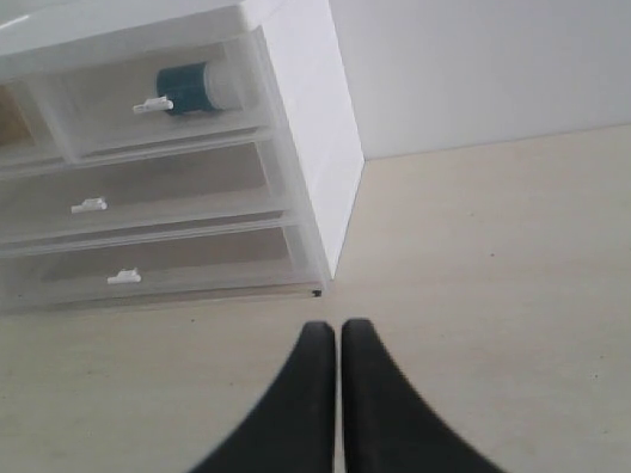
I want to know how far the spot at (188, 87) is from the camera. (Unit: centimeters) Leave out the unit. 43.3
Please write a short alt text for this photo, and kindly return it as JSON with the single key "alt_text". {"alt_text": "A robot's view of a pale wooden surface with a translucent drawer unit at the left, a teal and white object inside its top section."}
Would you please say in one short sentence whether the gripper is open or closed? The gripper looks closed or nearly closed, with only a narrow gap between its two dark fingers.
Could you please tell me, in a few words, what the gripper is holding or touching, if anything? Nothing
